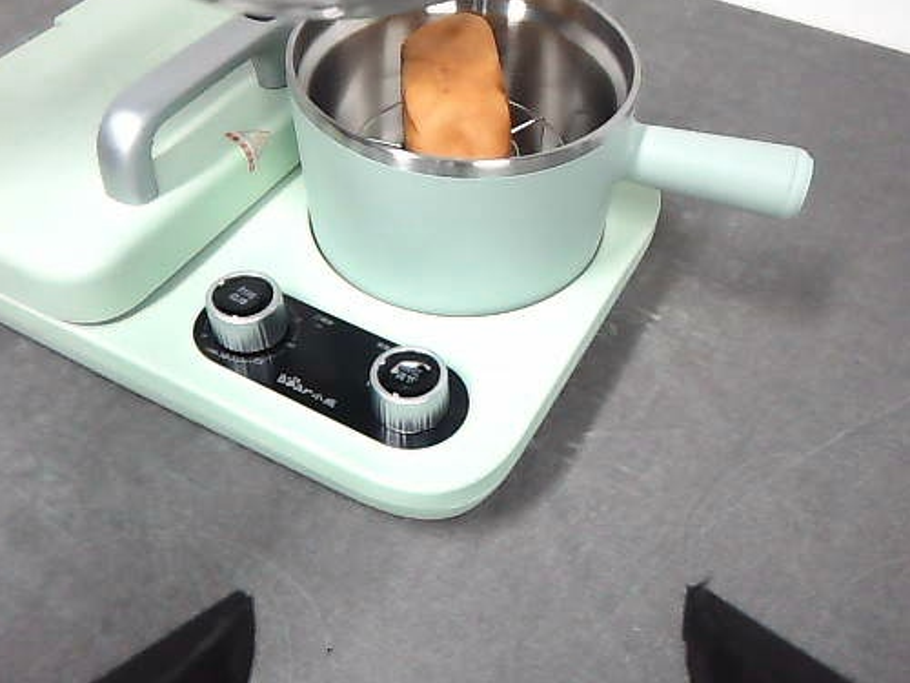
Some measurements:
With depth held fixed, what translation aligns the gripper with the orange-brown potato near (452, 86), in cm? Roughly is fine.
1 to the left, 8 up
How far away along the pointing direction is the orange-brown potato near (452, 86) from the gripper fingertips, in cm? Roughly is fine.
28
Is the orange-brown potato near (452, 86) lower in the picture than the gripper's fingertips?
no
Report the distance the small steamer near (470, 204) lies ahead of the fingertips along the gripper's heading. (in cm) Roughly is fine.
24
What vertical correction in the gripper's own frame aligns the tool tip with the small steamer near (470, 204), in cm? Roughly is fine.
3 up
